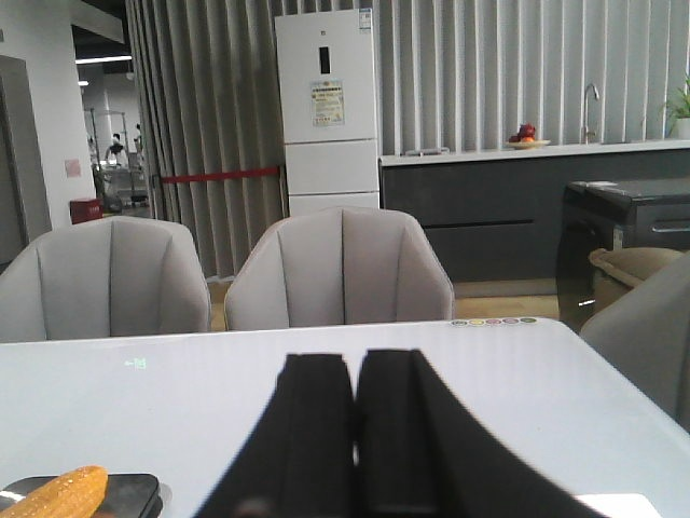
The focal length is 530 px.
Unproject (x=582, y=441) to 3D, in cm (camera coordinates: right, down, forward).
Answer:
(23.8, 19.3, 53.0)

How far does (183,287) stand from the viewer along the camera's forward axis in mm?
1116

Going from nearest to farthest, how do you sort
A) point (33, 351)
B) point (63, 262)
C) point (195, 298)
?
point (33, 351)
point (195, 298)
point (63, 262)

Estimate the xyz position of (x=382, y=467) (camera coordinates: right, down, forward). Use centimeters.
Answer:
(0.6, 3.4, 8.2)

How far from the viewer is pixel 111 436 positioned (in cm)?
59.8

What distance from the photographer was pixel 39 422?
0.641 metres

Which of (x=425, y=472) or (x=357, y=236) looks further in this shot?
(x=357, y=236)

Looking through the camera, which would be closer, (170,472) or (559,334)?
(170,472)

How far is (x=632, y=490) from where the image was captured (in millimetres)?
456

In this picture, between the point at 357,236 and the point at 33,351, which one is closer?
the point at 33,351

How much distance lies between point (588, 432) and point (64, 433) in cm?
57.2

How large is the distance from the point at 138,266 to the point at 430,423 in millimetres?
1192

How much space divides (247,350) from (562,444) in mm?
466

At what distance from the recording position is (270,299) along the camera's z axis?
1.143 meters

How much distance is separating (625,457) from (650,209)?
51.97 inches

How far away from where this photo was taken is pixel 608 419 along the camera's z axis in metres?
0.569

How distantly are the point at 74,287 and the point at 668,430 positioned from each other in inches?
44.25

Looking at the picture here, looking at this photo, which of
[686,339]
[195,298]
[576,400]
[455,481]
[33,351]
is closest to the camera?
[455,481]

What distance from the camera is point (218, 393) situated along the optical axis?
68.5 cm

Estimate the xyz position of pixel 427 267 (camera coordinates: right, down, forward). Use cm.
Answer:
(17.2, 4.2, 106.8)

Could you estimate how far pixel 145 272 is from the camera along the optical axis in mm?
1178

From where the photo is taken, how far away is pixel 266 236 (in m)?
1.191

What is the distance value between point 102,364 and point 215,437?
320 millimetres
